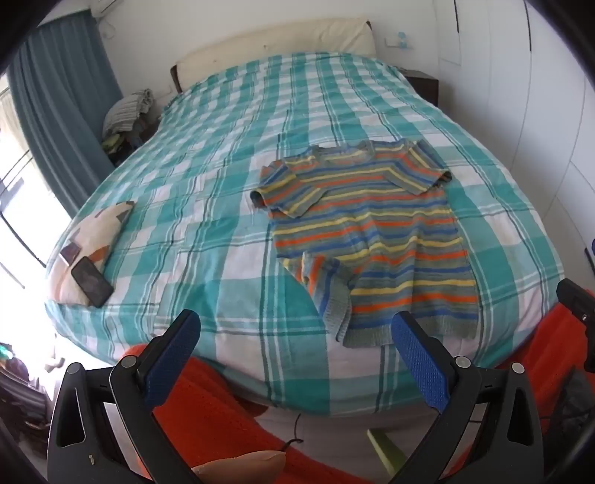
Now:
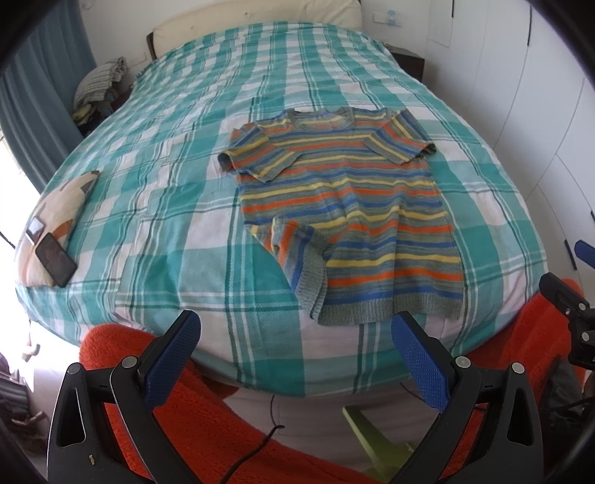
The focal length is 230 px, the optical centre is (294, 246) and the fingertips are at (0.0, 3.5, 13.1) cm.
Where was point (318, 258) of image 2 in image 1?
[343, 287]
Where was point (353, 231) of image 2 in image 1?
[375, 261]
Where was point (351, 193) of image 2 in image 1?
[373, 226]
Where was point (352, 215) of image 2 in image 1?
[374, 247]
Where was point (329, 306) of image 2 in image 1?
[353, 330]
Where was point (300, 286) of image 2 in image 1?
[327, 313]
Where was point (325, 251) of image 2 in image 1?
[350, 281]
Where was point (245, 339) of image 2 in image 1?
[276, 360]
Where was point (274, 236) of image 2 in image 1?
[304, 269]
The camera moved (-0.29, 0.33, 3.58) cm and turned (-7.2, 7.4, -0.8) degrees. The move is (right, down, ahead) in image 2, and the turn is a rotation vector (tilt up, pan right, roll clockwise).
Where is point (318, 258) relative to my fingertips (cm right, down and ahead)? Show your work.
Match in image 1: (343, 287)
Lens distortion: small
With the camera's turn undone = (343, 287) rotated by (7.2, -7.4, 0.8) degrees = (312, 258)
Shift in x = 312 − 318 = -6 px, too small to triangulate
Estimated depth ≈ 28.9 cm
Right of the camera = (x − centre x) × depth / focal length = (318 − 294) × 28.9 / 230 = 3.0 cm
Down from the camera = (y − centre y) × depth / focal length = (258 − 246) × 28.9 / 230 = 1.5 cm
Offset = (right, down, depth) − fingertips = (3.0, 1.5, 28.9) − (0.0, 3.5, 13.1) = (3.0, -2.0, 15.8) cm
Between the fingers? no
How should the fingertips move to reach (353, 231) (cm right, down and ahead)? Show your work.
Match in image 1: (375, 261)
Lens distortion: too large to triangulate
Estimated depth ≈ 30.3 cm
Right of the camera ≈ 8.1 cm
Down from the camera ≈ -2.1 cm
Offset = (right, down, depth) − fingertips = (8.1, -2.1, 30.3) − (0.0, 3.5, 13.1) = (8.1, -5.6, 17.2) cm
Between the fingers? no
